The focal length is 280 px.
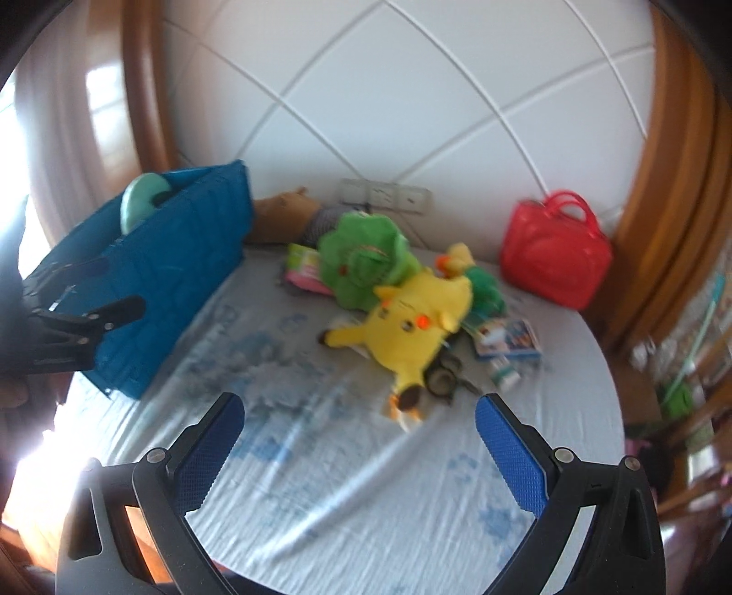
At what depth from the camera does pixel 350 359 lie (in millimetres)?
559

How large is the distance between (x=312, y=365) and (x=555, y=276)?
2.084 ft

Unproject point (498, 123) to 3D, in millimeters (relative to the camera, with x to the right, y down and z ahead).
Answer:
(355, -486, 541)

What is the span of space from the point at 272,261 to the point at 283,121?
431 millimetres

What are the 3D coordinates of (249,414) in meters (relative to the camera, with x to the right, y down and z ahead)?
(-0.208, 0.191, 0.469)

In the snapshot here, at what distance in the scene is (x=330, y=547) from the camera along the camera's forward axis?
1.033 feet

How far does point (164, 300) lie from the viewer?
17.77 inches

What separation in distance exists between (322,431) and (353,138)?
73.0 centimetres

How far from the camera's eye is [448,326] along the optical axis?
47.4cm

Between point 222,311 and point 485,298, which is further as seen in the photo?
point 222,311

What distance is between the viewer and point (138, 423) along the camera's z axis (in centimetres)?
42.1

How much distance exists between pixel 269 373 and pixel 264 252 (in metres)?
0.431

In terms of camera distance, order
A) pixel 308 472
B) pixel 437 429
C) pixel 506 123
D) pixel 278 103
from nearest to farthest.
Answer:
pixel 308 472 → pixel 437 429 → pixel 506 123 → pixel 278 103

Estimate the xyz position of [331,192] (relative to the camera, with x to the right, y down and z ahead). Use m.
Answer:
(-0.092, -0.372, 0.817)

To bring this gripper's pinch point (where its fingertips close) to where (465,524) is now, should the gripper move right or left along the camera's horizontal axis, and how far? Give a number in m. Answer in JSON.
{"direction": "right", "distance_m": 0.166}

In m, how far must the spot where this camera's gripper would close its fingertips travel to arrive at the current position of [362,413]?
0.378

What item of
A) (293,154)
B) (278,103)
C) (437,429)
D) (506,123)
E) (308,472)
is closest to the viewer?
(308,472)

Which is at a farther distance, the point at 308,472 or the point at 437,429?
the point at 437,429

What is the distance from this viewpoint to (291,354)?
1.856 ft

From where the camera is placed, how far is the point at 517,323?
60.2 centimetres

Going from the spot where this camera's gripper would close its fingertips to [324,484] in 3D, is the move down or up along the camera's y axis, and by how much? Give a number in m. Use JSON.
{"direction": "down", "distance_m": 0.240}

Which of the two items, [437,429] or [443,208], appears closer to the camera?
[437,429]

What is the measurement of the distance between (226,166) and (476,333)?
26.64 inches

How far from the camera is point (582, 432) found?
0.415 m

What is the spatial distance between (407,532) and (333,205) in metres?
0.839

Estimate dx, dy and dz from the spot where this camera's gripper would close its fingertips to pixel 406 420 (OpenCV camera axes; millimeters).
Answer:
(74, 145, 315)

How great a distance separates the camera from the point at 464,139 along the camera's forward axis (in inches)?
23.79
